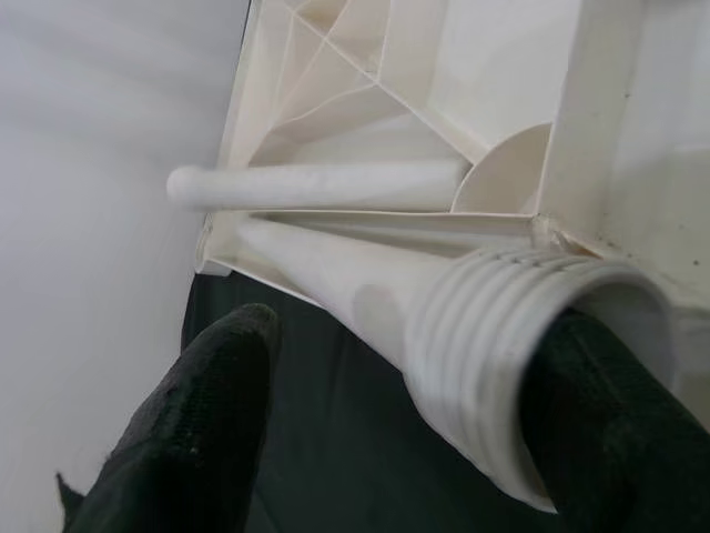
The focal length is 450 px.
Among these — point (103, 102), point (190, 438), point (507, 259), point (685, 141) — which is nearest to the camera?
point (190, 438)

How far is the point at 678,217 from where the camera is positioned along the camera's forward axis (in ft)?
0.382

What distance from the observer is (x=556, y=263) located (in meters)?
0.078

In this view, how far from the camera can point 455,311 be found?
0.081 meters

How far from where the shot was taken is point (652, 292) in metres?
0.080

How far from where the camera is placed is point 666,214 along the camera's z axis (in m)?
0.119

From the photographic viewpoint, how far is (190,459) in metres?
0.059

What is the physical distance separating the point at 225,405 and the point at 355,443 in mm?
216

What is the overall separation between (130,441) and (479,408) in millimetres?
53

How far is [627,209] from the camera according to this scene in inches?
4.97

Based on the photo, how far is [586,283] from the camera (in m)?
0.073

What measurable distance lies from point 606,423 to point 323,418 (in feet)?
0.859

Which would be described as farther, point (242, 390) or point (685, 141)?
point (685, 141)

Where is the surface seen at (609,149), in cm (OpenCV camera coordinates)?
(7.2, -3.4, 13.1)

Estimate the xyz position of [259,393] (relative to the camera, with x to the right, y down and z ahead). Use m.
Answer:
(-0.018, 0.023, 0.081)

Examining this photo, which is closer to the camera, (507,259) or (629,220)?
(507,259)

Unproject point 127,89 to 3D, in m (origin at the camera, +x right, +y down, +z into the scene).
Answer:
(-0.310, -0.234, 0.589)

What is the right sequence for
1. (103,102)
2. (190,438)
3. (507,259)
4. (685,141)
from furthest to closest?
(103,102) → (685,141) → (507,259) → (190,438)

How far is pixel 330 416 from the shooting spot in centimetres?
29.7

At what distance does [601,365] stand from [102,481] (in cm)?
7.1

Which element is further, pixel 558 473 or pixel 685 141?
pixel 685 141

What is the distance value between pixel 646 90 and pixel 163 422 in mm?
147

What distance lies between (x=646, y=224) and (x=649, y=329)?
0.054m
